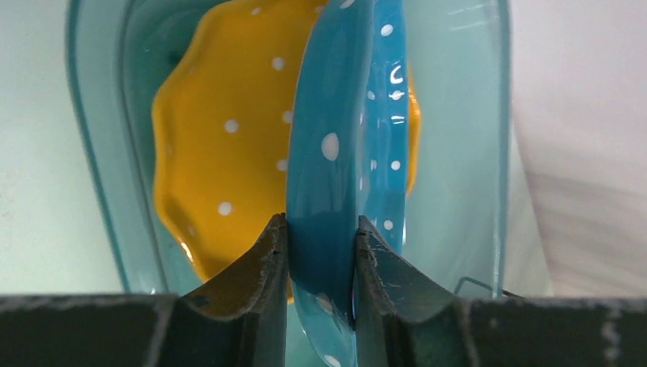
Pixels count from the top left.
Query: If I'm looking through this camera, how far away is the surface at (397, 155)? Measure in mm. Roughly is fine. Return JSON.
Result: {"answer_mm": 211}
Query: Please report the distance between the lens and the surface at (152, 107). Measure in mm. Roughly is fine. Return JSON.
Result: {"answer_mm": 215}
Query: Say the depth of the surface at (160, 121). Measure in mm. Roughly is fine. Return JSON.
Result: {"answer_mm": 199}
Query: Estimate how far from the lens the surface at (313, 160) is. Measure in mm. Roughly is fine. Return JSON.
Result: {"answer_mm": 123}
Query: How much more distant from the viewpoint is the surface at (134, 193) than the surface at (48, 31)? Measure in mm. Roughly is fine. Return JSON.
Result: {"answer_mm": 37}
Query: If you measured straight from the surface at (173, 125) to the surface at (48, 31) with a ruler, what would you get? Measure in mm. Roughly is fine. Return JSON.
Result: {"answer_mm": 66}
